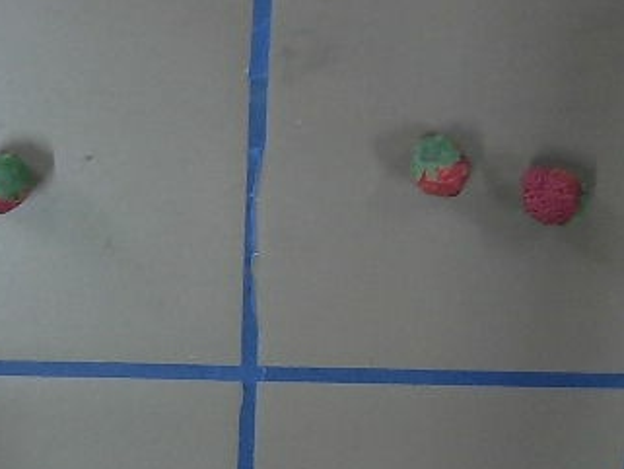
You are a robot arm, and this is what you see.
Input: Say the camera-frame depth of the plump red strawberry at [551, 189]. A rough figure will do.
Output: 48 cm
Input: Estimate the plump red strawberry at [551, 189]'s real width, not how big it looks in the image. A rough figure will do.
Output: 3 cm
